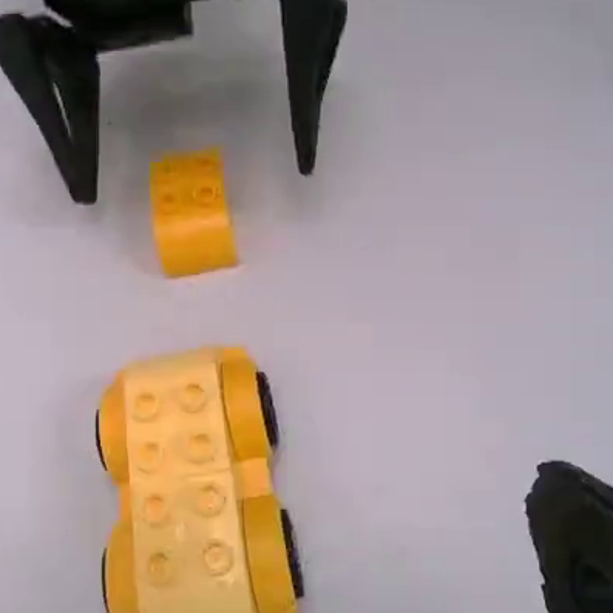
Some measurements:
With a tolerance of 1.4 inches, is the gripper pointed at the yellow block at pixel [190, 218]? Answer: Yep
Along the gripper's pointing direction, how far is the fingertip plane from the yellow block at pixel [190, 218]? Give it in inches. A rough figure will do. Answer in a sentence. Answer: Along the tool axis, the yellow block at pixel [190, 218] sits beyond the tool tip by 6 inches.
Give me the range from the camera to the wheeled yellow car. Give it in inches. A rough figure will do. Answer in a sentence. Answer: Measured from the camera, the wheeled yellow car is 7 inches away.
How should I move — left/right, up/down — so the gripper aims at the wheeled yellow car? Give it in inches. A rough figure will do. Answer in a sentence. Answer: Depth aside, aligning with the wheeled yellow car needs a move of 0 inches left and 3 inches down.
